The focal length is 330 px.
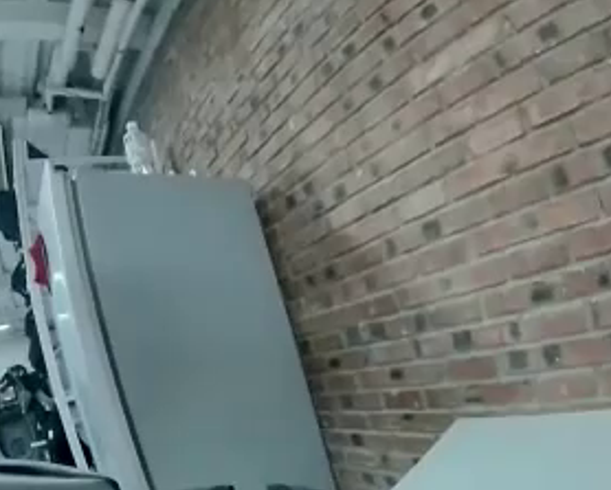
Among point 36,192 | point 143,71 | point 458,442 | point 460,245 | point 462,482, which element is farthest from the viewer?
point 143,71

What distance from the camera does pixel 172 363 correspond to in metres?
0.637

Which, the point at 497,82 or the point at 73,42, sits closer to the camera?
the point at 497,82

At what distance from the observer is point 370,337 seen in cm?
80.5

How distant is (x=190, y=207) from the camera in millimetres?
822

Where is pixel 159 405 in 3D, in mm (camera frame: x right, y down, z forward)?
(-297, 320, 579)

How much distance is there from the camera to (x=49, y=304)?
0.909 metres

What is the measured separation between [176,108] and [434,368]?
4.649ft

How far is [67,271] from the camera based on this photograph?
1.845ft

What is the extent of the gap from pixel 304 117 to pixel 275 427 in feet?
2.700

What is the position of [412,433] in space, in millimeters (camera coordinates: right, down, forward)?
(276, 448, 719)

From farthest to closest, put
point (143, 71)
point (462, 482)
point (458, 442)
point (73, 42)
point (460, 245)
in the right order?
point (143, 71) → point (73, 42) → point (460, 245) → point (458, 442) → point (462, 482)

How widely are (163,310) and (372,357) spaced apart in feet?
1.700

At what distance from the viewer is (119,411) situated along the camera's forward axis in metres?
0.524

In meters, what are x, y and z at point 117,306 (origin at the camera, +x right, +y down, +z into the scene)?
(-0.382, 0.113, 0.604)

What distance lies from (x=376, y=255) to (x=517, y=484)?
541mm

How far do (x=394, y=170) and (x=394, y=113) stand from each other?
0.125m

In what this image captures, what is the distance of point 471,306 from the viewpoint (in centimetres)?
64.0

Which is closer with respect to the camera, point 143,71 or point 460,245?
point 460,245

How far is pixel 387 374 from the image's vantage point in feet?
2.529

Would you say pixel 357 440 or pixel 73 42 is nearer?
pixel 357 440

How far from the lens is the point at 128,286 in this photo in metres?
0.637

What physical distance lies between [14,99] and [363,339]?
2.320 meters
